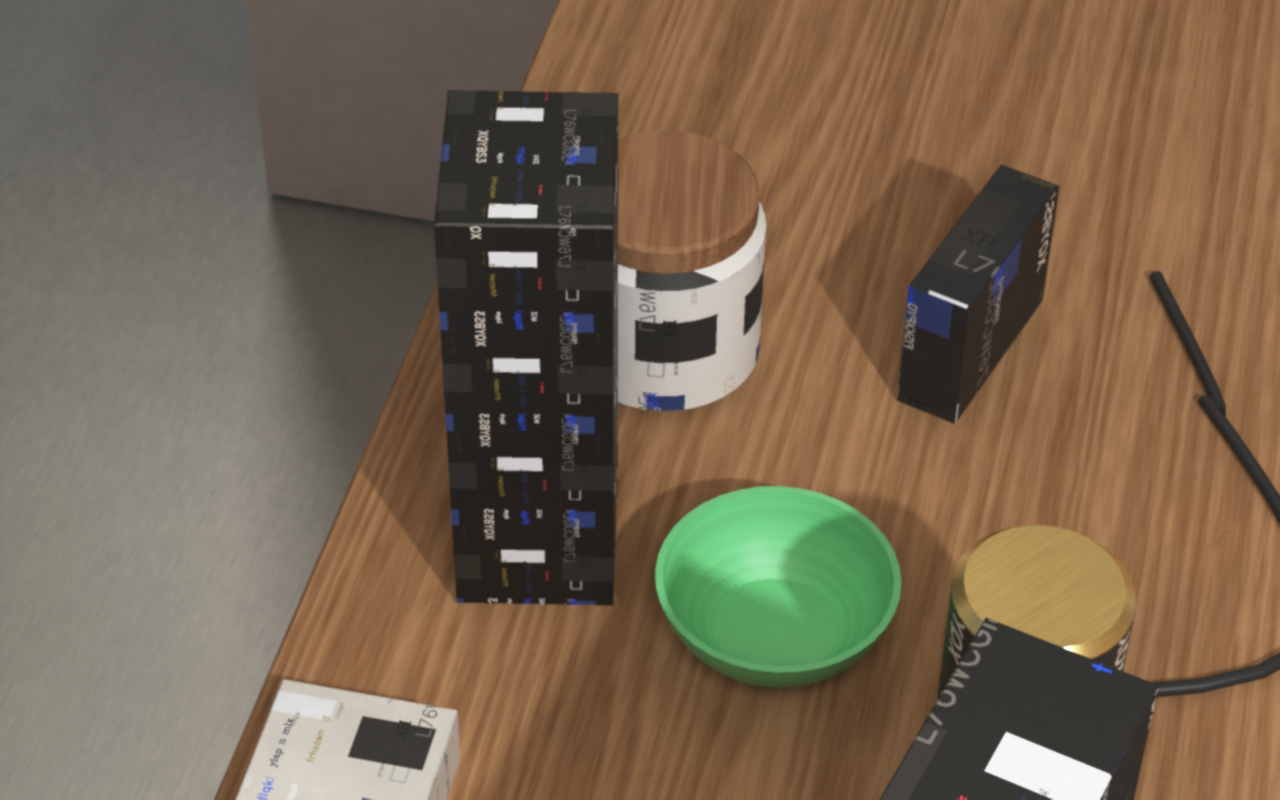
### distance from camera to the jar at x=686, y=270? I need it in m. Digits only.
1.198

### distance from camera to the box at x=530, y=342? I need it in m. Digits only.
1.073

### Can you tell how far the bowl at x=777, y=585 is from the camera? I need it in m. Digits only.
1.185

### please estimate depth for point x=733, y=625
I need it in m. Digits only.
1.169

### Distance from camera: which is greater, point x=991, y=598 or point x=625, y=254?
point x=625, y=254

### how far is the jar at x=686, y=270 from the bowl at x=777, y=585 in real life
I need it in m. Digits only.
0.136

